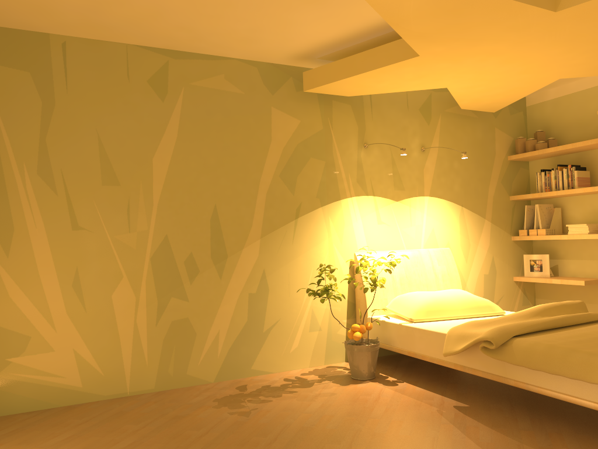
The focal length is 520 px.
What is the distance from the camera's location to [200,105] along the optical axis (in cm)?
379

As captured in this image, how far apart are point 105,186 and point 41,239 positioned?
521 mm

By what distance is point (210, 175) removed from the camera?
3797 mm

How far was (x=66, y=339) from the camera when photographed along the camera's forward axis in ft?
10.9

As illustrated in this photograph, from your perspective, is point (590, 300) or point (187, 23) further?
point (590, 300)

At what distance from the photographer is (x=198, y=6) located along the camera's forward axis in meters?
3.05

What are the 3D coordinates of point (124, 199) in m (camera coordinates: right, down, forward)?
(-1.19, -0.17, 3.52)

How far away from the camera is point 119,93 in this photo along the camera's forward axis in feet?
11.6

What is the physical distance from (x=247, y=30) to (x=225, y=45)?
310mm

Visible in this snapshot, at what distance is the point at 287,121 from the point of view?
13.4 ft

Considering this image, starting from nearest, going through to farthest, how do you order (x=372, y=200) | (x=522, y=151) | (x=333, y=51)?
1. (x=333, y=51)
2. (x=372, y=200)
3. (x=522, y=151)

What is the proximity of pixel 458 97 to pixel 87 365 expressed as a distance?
350 centimetres

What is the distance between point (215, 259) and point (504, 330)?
6.57 feet

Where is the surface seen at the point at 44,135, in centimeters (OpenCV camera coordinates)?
(-163, -57, 332)

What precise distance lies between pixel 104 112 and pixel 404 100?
2549 millimetres

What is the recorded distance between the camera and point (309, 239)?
13.6 feet

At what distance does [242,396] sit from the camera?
11.1ft

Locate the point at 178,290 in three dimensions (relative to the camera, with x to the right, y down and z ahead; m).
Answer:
(-0.85, 0.46, 3.66)

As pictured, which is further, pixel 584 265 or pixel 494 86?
pixel 584 265

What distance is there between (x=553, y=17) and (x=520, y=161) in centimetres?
265

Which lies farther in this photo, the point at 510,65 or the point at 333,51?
the point at 333,51

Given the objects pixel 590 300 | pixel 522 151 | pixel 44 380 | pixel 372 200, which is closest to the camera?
pixel 44 380

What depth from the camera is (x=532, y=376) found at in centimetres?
272
